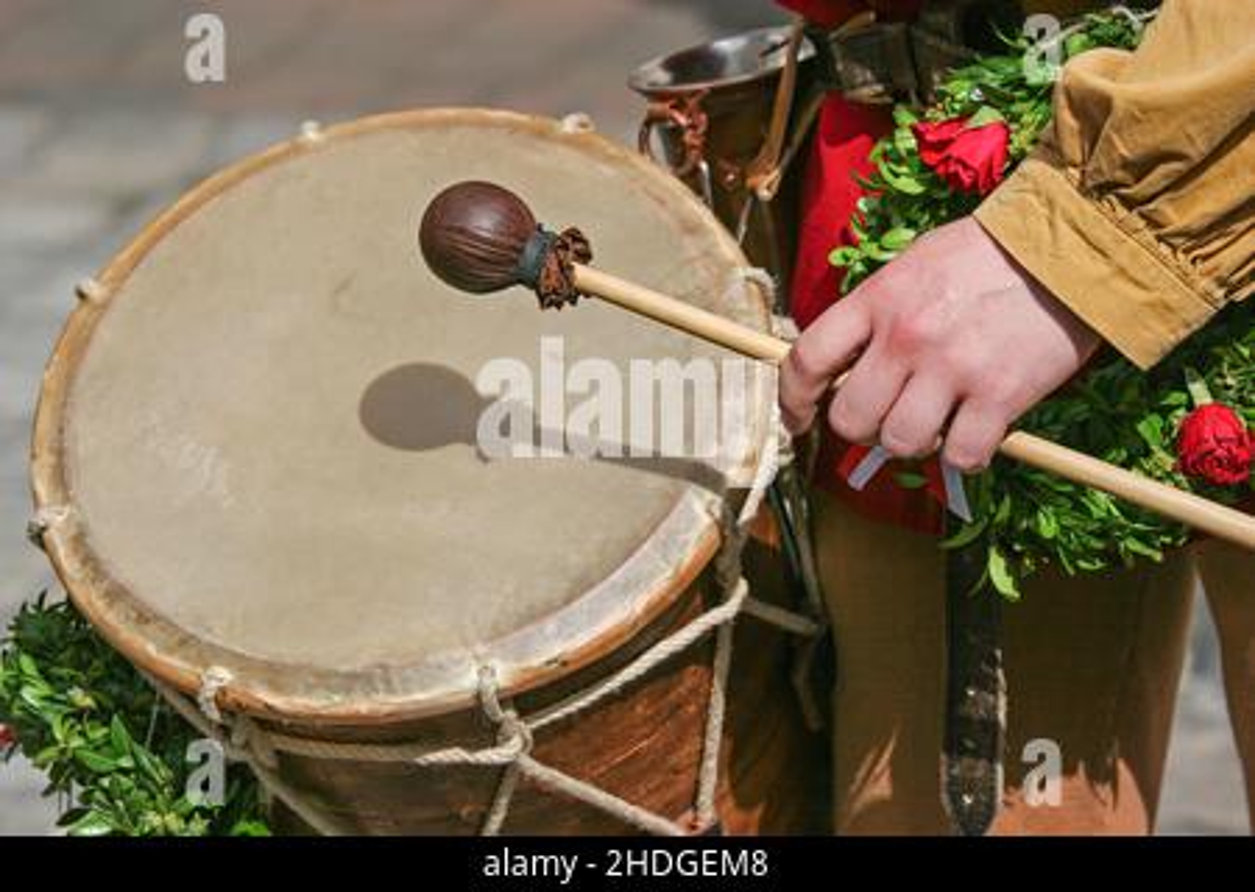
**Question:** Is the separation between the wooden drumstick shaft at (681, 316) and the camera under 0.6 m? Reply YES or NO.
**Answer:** NO

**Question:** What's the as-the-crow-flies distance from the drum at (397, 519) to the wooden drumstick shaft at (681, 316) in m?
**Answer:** roughly 0.16 m

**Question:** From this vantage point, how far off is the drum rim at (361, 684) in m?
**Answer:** roughly 1.27 m

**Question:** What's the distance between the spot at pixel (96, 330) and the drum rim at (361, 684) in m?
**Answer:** roughly 0.23 m

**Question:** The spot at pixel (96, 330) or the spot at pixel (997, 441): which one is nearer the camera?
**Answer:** the spot at pixel (997, 441)

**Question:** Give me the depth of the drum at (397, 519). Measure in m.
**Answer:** roughly 1.31 m

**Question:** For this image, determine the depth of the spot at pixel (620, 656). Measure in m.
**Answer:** roughly 1.31 m

